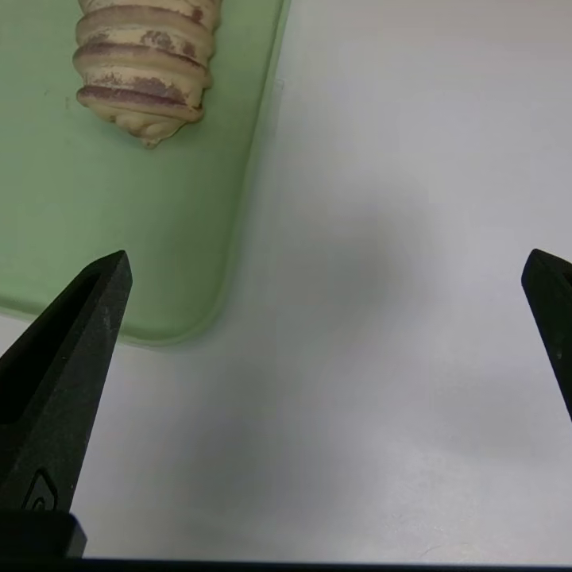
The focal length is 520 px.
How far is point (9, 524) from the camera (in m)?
0.06
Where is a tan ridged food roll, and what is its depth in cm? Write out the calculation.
Pixel: (144, 38)
Opposite edges: (73, 63), (211, 76)
Apparent span = √((211 − 73)² + (76 − 63)²) = 139 px
Physical span ≈ 6.2 cm
Distance from the camera = focal length × physical span / apparent span = 520 × 6.2 / 139 = 23.2 cm
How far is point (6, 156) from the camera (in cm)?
27.1
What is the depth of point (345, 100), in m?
0.25
